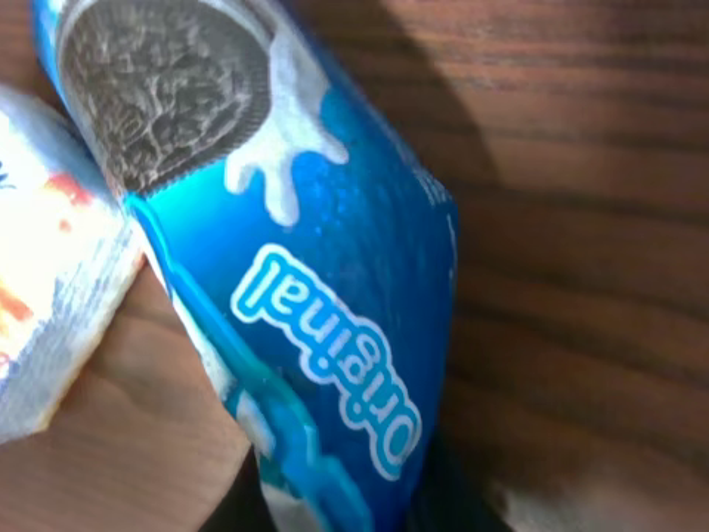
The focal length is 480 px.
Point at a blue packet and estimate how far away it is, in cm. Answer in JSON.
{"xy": [296, 215], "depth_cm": 6.2}
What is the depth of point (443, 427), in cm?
9.7
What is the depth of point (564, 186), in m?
0.089
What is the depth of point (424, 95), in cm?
9.7
